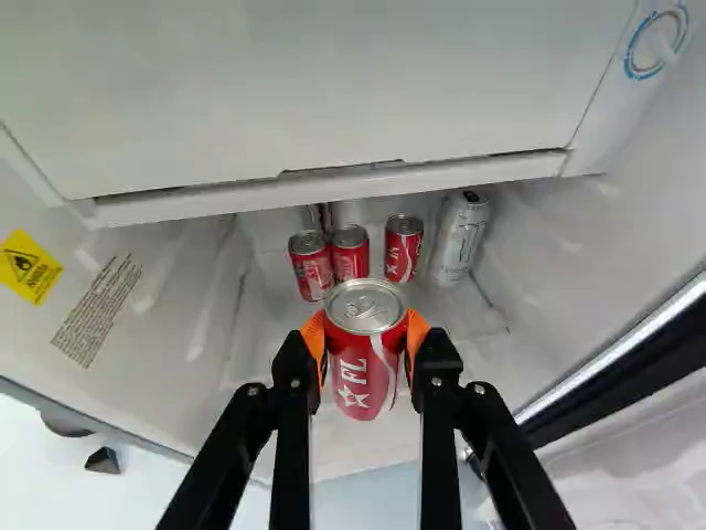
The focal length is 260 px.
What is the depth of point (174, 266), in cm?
26.8
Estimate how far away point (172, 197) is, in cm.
16.6
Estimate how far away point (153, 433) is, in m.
0.22
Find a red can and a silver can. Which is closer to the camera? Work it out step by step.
Red can: at (403, 229), depth ≈ 39.0 cm
Silver can: at (464, 220), depth ≈ 34.1 cm
Compare the depths: 34.1 < 39.0
Closer: silver can
